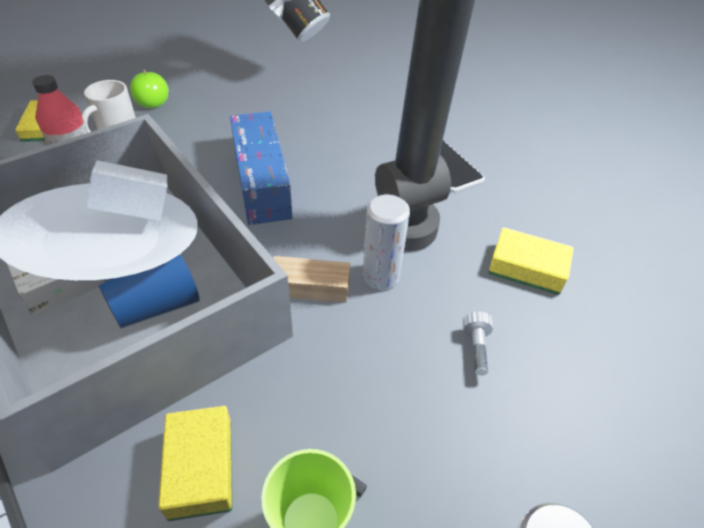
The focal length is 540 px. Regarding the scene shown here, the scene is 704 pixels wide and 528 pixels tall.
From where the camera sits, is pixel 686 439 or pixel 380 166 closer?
pixel 686 439

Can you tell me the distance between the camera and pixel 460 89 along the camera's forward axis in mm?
1133

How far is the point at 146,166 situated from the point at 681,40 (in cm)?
130.1

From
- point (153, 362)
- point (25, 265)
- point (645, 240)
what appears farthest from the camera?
point (645, 240)

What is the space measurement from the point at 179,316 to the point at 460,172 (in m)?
0.522

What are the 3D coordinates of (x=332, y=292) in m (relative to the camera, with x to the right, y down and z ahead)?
(-0.027, 0.038, 0.721)

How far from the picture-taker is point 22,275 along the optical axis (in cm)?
68.7

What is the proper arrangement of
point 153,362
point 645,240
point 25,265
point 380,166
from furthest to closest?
point 645,240 > point 380,166 > point 25,265 > point 153,362

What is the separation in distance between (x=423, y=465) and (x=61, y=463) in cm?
38.6

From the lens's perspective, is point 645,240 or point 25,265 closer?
point 25,265

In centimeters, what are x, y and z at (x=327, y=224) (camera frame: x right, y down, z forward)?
(-3.8, -6.1, 83.8)

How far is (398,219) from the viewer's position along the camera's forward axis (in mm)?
656

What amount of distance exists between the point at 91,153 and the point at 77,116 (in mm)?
65

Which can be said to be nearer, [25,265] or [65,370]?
[25,265]

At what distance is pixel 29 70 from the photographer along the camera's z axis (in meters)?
1.128

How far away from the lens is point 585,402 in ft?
2.108

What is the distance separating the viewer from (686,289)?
770 millimetres

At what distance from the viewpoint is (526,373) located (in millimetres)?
667

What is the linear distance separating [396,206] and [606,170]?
501 mm

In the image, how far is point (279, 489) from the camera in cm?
51.7

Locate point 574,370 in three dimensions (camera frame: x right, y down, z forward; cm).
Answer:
(27.8, 13.4, 67.2)

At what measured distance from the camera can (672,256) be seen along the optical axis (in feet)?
2.673

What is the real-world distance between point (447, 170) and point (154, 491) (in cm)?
53.2
